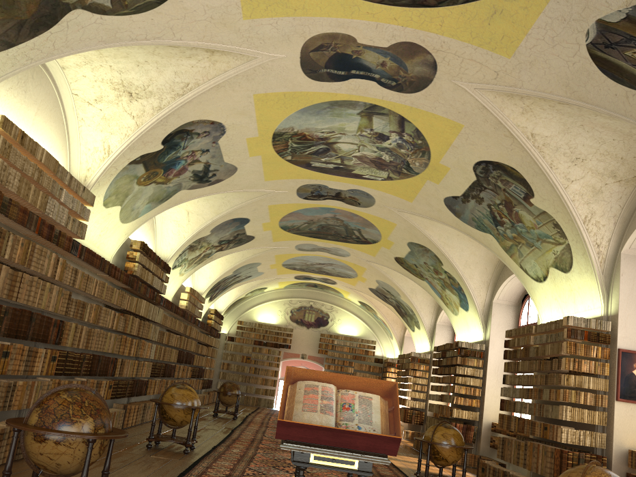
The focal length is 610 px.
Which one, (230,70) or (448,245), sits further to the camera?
(448,245)

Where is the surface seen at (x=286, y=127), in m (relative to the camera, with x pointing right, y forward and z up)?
(-0.71, 13.80, 2.50)

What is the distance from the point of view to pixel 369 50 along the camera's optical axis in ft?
34.5

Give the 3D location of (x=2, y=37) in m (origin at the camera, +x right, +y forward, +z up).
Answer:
(-4.00, 7.69, 2.55)

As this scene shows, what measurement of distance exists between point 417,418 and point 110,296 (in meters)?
16.9

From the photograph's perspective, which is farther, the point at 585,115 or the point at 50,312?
the point at 50,312

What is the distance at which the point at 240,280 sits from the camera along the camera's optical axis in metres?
30.9

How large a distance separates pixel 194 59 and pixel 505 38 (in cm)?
520

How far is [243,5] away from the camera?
9.24m

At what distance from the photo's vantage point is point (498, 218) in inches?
585

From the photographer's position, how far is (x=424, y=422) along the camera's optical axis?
1059 inches

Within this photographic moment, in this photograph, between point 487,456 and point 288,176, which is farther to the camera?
point 487,456

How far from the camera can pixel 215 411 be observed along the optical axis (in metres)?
23.1

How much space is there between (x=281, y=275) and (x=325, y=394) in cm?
2658

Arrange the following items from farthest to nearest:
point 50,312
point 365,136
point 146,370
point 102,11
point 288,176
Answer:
point 146,370
point 288,176
point 365,136
point 50,312
point 102,11

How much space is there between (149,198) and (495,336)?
38.5 feet

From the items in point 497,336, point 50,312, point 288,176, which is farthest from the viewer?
point 497,336

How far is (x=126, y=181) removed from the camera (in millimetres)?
13313

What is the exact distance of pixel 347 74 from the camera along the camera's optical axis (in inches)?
447

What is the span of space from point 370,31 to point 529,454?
9.17 meters

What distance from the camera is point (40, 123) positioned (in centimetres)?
1073

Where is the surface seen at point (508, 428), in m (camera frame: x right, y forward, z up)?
(4.46, 14.08, -4.45)

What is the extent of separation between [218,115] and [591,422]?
949 centimetres
